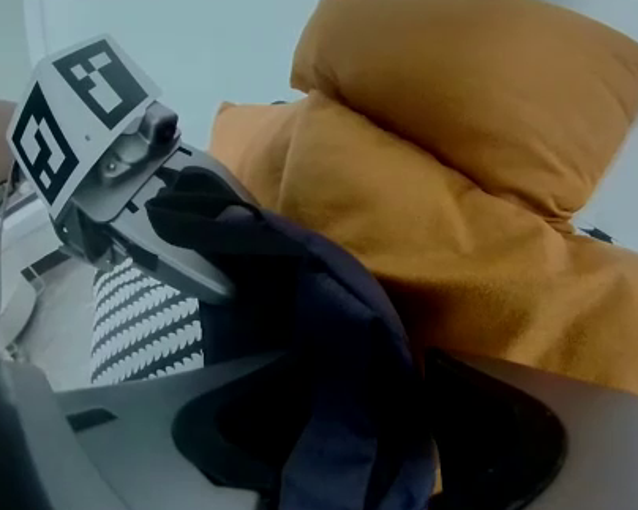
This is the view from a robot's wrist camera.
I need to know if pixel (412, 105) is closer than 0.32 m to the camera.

Yep

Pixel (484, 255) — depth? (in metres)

0.089 m

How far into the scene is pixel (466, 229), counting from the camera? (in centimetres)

10.1 cm

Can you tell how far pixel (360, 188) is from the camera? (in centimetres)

13.5 cm

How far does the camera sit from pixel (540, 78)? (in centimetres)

7.7 cm

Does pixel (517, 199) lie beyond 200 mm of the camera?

Nope

